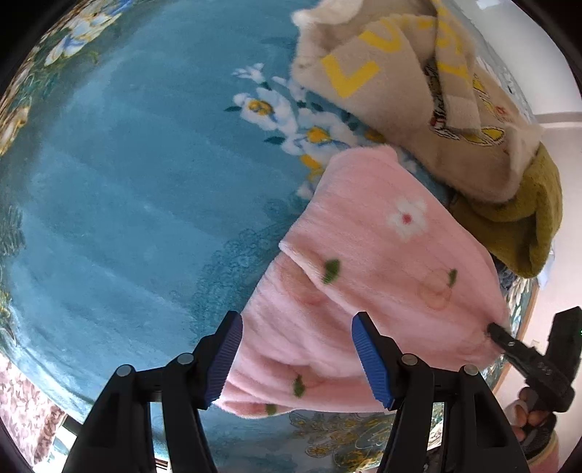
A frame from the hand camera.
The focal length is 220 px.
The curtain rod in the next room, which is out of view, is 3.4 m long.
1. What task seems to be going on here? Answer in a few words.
Handling or folding laundry
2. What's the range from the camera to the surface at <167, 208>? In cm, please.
18.2 cm.
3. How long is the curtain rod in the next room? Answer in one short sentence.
The curtain rod in the next room is 3.4 m long.
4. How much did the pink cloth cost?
The photo doesn't show what the pink cloth cost, so I can't tell.
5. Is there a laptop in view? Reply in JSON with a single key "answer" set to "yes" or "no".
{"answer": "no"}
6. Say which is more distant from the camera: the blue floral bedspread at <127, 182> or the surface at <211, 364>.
The blue floral bedspread at <127, 182>.
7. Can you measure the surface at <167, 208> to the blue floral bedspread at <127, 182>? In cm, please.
5.3 cm.
